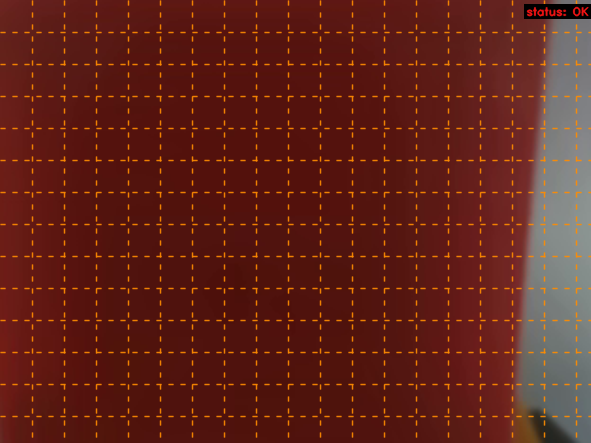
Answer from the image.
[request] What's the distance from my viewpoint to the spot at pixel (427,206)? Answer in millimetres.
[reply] 81 millimetres
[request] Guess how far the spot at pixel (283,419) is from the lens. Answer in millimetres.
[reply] 87 millimetres
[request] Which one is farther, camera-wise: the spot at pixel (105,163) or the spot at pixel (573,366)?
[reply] the spot at pixel (573,366)
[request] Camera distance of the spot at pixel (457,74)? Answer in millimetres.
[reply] 77 millimetres
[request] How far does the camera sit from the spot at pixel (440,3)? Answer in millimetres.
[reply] 75 millimetres
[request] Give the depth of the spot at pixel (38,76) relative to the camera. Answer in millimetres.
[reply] 75 millimetres
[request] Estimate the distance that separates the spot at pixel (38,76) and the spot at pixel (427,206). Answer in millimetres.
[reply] 28 millimetres
